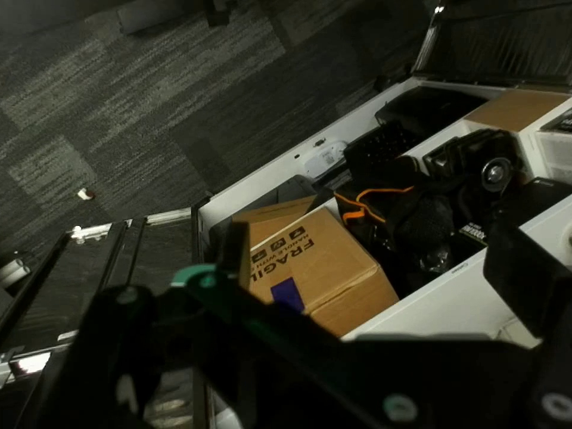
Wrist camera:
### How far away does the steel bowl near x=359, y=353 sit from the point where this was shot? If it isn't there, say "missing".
missing

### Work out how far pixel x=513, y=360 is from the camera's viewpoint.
8.9 centimetres

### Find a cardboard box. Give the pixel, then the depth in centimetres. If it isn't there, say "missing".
x=324, y=267, 79.4 centimetres

